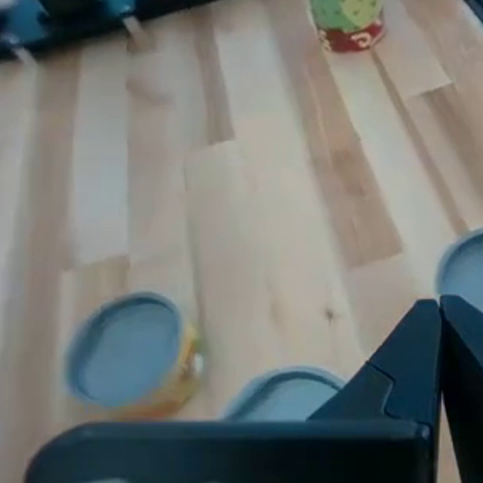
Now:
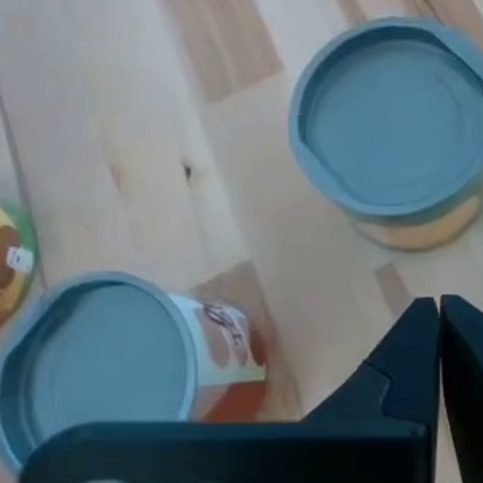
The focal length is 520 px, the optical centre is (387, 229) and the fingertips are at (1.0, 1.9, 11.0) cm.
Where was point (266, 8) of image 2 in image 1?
[394, 211]
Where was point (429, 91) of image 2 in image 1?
out of view
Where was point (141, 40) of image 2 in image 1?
[302, 223]
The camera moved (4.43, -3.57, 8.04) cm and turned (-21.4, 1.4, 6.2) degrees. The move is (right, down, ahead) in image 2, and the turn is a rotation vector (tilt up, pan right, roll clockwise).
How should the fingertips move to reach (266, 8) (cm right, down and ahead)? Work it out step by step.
In image 1: (394, 211)
Lens distortion: small
With the camera's turn undone = (394, 211) rotated by (21.4, -1.4, -6.2) degrees = (368, 5)
Disparity in x = 368 − 266 = 102 px
Pixels from centre = 368 − 387 = -19 px
Depth = (focal length × move right − pixels from centre × move ahead) / disparity = (520 × 4.43 − (-19) × 8.04) / 102 = (2303.6 − (-152.76)) / 102 = 2456.36 / 102 = 24.1 cm
Right of the camera = (x − centre x) × depth / focal length = (266 − 387) × 24.1 / 520 = -5.6 cm
Down from the camera = (y − centre y) × depth / focal length = (8 − 229) × 24.1 / 520 = -10.2 cm
From the fingertips = (right, down, depth) − fingertips = (-5.6, -10.2, 24.1) − (1.0, 1.9, 11.0) = (-6.6, -12.1, 13.1) cm
Is that point where the fingertips would close? no
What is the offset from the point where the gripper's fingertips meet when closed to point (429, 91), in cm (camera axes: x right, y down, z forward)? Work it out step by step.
In image 1: out of view, so can't triangulate
Depth ≈ 16.3 cm
Right of the camera = (x − centre x) × depth / focal length = (429 − 387) × 16.3 / 520 = 1.3 cm
Down from the camera = (y − centre y) × depth / focal length = (91 − 229) × 16.3 / 520 = -4.3 cm
From the fingertips = (right, down, depth) − fingertips = (1.3, -4.3, 16.3) − (1.0, 1.9, 11.0) = (0.3, -6.2, 5.3) cm
Is that point where the fingertips would close? no
